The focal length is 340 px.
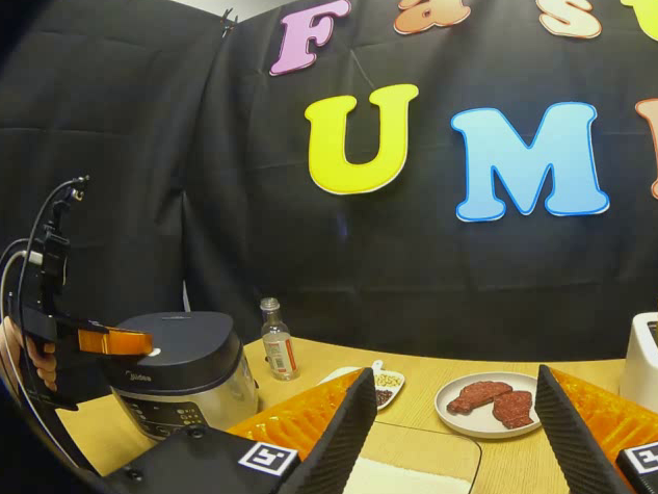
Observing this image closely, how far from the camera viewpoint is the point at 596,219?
1.797ft

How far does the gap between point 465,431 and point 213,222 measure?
3.027ft

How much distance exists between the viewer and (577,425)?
0.068 m

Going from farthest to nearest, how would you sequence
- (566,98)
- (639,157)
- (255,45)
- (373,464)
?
(255,45) → (566,98) → (639,157) → (373,464)

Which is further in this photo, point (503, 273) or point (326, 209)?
point (326, 209)

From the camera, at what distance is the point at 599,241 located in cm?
54.6

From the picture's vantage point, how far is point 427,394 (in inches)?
21.04

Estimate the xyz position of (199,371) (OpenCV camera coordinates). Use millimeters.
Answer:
(-191, 181, 397)

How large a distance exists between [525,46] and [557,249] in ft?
1.996

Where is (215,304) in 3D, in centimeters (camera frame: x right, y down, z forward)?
(-36.7, 19.4, 98.8)

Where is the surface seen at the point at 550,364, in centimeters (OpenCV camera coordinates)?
(43.3, 29.3, 53.7)

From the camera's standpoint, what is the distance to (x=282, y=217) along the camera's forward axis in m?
0.925

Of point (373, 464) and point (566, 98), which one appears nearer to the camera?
point (373, 464)

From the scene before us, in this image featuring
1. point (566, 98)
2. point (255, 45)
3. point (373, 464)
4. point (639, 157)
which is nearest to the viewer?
point (373, 464)

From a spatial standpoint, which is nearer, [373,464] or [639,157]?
[373,464]

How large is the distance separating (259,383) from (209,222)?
1.911 feet

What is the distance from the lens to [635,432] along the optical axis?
0.174 feet

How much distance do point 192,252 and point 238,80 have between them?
65.1 centimetres

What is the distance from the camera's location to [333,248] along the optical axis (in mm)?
856

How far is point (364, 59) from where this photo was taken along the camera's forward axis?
78.8cm

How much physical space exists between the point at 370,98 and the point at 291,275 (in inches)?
22.36

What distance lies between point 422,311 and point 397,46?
2.613ft

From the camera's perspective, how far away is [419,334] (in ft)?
2.518
